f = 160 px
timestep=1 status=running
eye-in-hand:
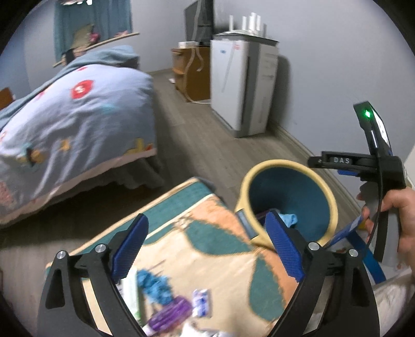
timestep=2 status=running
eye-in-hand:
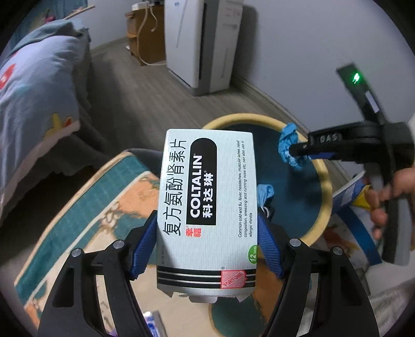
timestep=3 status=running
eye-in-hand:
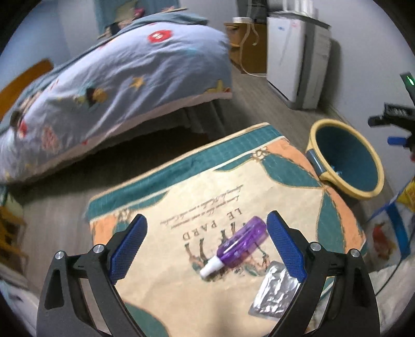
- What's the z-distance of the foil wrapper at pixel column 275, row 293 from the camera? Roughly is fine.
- 17 cm.
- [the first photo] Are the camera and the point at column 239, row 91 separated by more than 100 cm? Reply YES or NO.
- NO
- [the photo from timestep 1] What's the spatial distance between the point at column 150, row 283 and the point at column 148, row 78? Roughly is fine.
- Estimated: 48 cm.
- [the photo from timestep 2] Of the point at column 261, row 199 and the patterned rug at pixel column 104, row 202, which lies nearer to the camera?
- That would be the patterned rug at pixel column 104, row 202.
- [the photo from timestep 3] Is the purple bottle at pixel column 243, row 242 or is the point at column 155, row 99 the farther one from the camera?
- It would be the point at column 155, row 99.
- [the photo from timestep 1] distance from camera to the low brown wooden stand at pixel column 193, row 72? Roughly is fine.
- The camera is 111 cm from the low brown wooden stand at pixel column 193, row 72.
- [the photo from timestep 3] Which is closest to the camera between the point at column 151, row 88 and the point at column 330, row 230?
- The point at column 330, row 230 is nearer the lens.
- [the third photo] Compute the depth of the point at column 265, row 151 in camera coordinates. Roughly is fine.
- Close to 34 cm.
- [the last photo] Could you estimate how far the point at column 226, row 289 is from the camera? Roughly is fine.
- Estimated at 20 cm.
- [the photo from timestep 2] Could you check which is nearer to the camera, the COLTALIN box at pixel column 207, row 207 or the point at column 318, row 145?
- The COLTALIN box at pixel column 207, row 207 is closer.
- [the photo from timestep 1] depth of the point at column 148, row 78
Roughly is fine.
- Close to 37 cm.
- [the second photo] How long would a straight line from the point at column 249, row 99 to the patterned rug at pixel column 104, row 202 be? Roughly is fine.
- About 81 cm apart.
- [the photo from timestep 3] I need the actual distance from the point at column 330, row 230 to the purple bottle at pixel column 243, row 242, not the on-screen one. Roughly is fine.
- It's about 18 cm.
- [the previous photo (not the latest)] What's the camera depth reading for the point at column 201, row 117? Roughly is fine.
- About 67 cm.
